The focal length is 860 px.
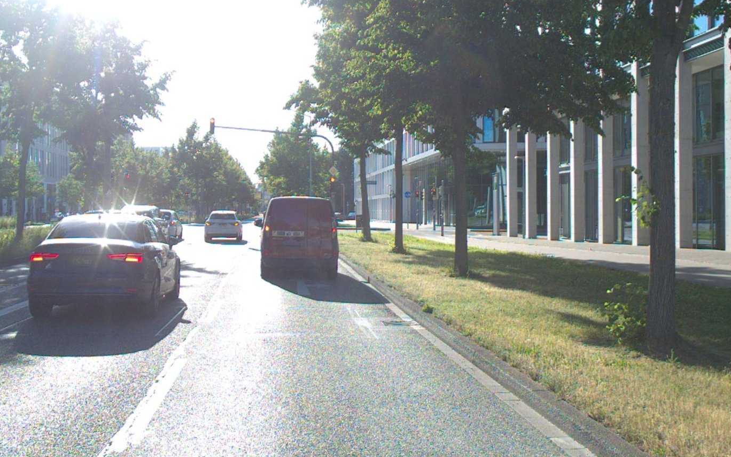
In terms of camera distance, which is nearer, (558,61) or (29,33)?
(558,61)

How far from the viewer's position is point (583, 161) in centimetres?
4330

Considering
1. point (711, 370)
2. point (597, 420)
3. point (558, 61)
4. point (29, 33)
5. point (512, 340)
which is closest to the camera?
point (597, 420)

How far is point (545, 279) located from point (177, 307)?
25.2ft

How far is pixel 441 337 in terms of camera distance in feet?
34.4

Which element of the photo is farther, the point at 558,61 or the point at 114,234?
the point at 558,61

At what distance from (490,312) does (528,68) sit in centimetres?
720

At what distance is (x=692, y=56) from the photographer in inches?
332

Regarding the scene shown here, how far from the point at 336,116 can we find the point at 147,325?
1044 inches

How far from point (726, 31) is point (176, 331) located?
7.42 meters

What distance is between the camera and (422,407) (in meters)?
6.63

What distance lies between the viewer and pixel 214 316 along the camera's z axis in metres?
11.8

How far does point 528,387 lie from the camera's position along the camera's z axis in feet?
23.9

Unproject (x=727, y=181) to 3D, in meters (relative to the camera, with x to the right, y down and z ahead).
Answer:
(11.88, -1.47, 28.79)

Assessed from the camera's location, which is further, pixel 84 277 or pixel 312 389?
pixel 84 277

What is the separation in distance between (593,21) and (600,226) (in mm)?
23478

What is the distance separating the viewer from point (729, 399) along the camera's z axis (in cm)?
649

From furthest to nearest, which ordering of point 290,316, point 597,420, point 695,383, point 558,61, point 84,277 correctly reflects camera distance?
1. point 558,61
2. point 290,316
3. point 84,277
4. point 695,383
5. point 597,420

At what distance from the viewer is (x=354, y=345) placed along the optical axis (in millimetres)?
9456

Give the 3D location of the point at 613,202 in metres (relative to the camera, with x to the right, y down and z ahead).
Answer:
(11.24, -1.15, 39.66)

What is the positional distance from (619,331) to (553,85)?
32.7ft

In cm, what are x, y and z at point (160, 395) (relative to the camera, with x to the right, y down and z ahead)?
(-162, 126, 680)

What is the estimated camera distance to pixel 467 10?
15.4 metres
